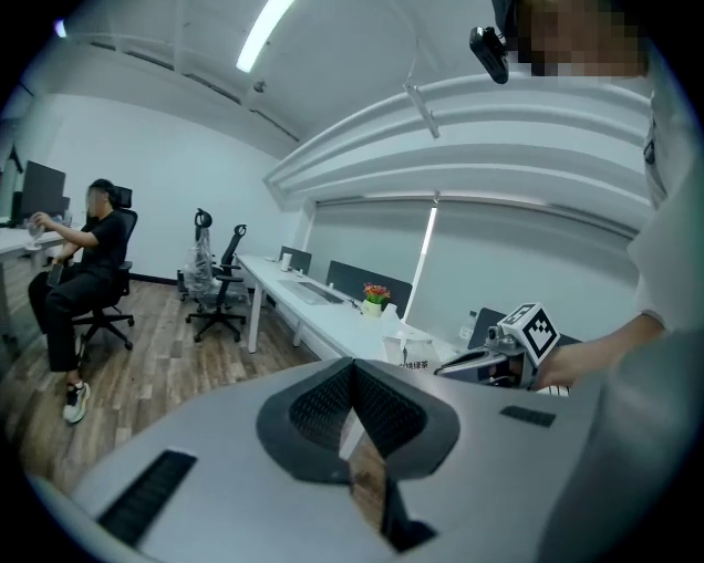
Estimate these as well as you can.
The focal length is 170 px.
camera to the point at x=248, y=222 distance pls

Approximately 2.47 meters.

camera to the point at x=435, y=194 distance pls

Approximately 1.21 meters.

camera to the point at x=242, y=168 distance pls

Approximately 2.15 meters.

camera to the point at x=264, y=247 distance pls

Approximately 2.76 meters.

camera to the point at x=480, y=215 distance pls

Approximately 0.99 meters.

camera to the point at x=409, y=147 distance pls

Approximately 1.08 meters.

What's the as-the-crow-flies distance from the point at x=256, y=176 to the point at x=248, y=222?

Roughly 0.82 meters in a straight line.

